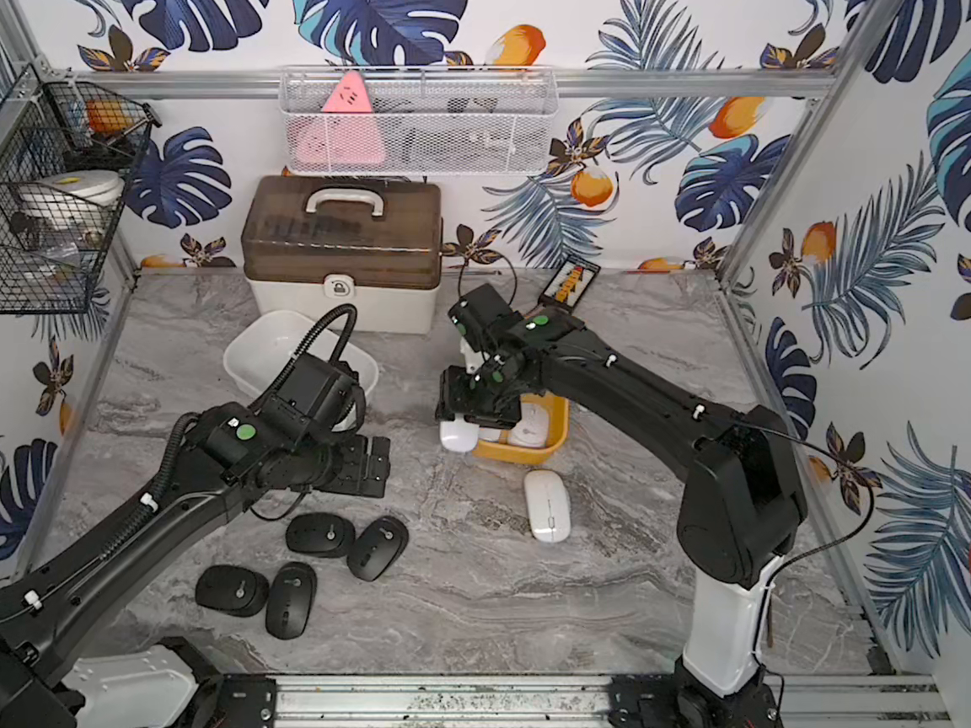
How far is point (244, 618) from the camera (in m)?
0.829
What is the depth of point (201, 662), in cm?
68.0
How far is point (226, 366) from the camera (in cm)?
101.1
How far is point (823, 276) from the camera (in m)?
0.997
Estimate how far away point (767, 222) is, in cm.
113.0
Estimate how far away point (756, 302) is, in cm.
120.4
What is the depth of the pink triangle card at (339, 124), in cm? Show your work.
Endpoints: (339, 81), (339, 167)
True size: about 11.9 cm
Size in the image = 167 - 81 = 86 px
Focal length: about 630 px
Depth = focal length * true size / size in the image = 630 * 11.9 / 86 = 87.2 cm
